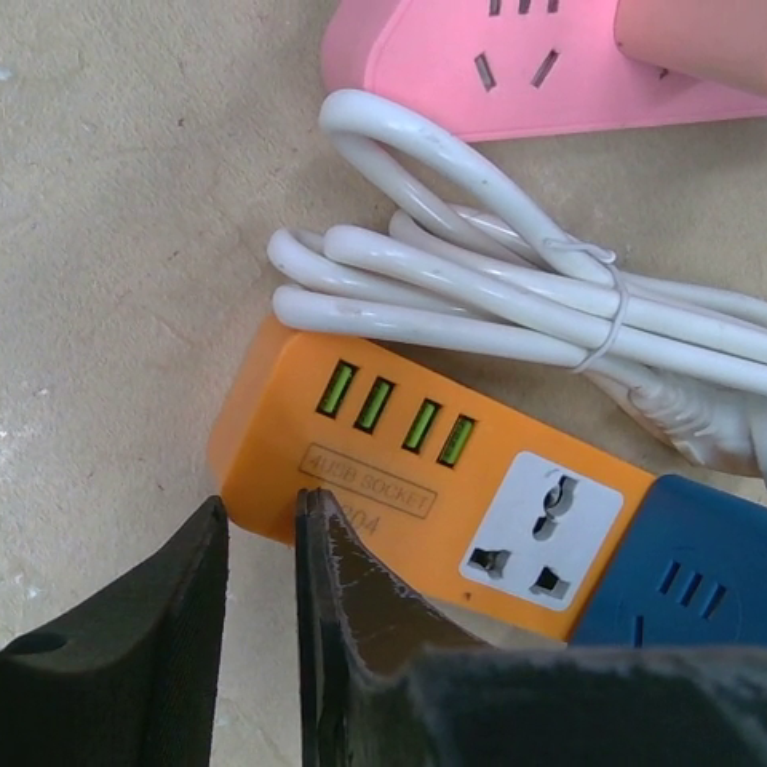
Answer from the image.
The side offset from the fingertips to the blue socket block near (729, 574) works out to 9.5cm to the right.
